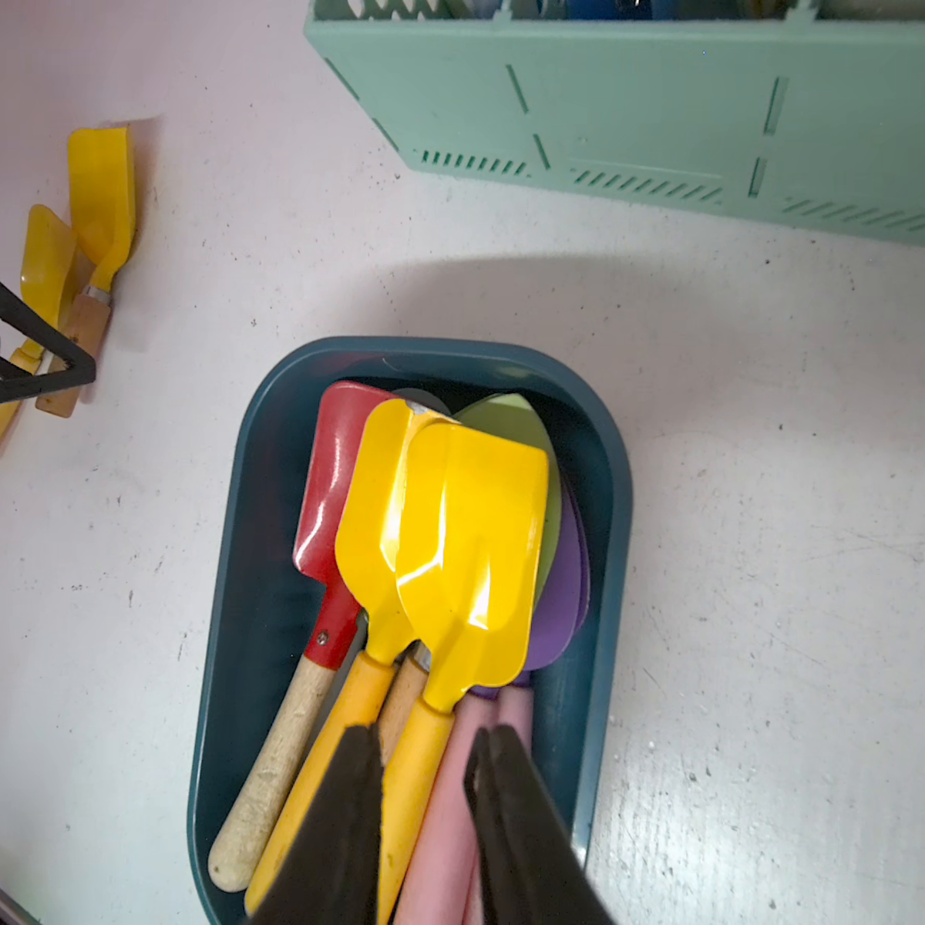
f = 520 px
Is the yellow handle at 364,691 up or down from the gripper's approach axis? down
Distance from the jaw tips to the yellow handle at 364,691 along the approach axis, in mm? 91
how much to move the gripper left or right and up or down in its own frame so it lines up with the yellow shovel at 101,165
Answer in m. 0.236 to the left; 0.099 up
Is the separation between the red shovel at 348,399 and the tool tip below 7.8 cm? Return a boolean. False
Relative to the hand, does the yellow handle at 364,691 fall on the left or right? left
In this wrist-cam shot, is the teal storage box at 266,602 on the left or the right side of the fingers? left
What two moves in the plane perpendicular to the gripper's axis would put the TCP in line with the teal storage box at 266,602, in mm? 87 to the left; 84 down
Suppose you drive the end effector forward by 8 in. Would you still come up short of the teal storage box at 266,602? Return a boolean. False
